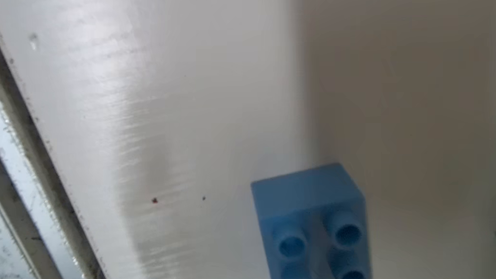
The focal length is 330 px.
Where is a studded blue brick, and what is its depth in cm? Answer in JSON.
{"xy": [310, 205], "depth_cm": 9.5}
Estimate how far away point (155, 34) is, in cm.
9.3
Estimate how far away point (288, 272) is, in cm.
10.1
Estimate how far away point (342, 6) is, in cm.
9.1
